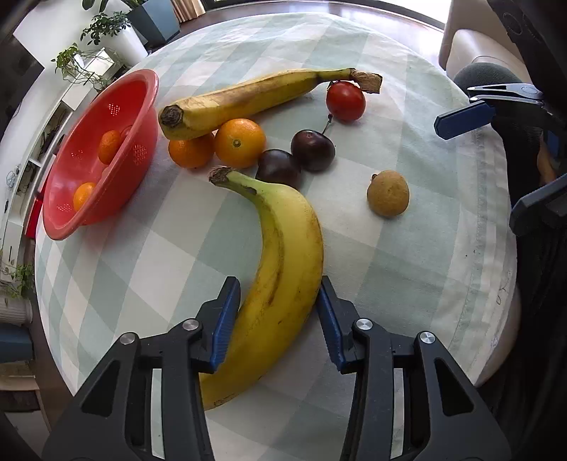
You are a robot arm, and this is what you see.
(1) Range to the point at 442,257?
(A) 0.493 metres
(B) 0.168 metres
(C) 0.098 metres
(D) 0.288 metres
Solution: (C) 0.098 metres
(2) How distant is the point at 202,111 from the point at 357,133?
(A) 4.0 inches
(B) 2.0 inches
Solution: (A) 4.0 inches
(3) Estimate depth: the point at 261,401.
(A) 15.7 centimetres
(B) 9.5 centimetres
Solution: (B) 9.5 centimetres
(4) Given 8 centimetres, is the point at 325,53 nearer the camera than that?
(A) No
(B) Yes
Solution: (A) No
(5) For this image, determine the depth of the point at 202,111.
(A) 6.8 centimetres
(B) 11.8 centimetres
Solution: (B) 11.8 centimetres
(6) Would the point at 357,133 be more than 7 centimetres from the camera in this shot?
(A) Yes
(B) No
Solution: (A) Yes
